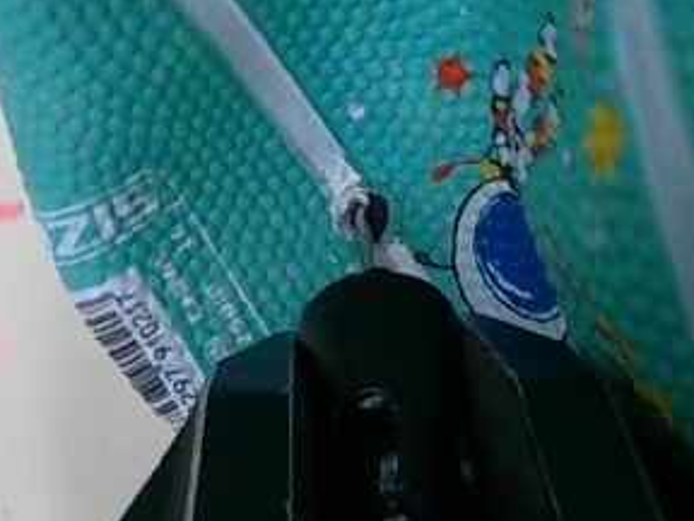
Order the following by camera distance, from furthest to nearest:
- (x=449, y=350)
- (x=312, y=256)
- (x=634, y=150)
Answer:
(x=312, y=256)
(x=449, y=350)
(x=634, y=150)

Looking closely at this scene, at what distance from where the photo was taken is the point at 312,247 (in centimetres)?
11.0

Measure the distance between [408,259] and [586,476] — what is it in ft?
0.152

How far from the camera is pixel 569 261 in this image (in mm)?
82

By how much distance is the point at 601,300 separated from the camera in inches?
2.97

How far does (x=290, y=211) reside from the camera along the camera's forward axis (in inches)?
4.28

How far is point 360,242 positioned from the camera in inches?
4.32

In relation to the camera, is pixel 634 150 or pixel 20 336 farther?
pixel 20 336

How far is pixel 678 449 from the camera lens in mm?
71

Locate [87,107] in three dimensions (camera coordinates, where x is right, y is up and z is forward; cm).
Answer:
(-2.7, 1.6, 9.8)

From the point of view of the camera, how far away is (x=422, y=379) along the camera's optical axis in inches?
3.37

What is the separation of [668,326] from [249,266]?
0.054 m

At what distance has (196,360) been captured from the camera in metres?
0.117

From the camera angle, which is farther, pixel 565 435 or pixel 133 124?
pixel 133 124

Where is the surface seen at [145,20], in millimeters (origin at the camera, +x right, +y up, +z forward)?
(-20, 24, 95)

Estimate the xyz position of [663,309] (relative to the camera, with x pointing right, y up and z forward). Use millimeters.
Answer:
(23, -4, 69)

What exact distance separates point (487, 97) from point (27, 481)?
0.094 meters

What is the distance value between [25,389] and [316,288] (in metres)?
0.062

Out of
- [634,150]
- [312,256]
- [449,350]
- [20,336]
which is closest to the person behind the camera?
[634,150]

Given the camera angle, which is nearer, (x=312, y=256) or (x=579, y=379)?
(x=579, y=379)

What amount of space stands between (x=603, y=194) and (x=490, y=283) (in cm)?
3.7

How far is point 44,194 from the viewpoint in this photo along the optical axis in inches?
4.23
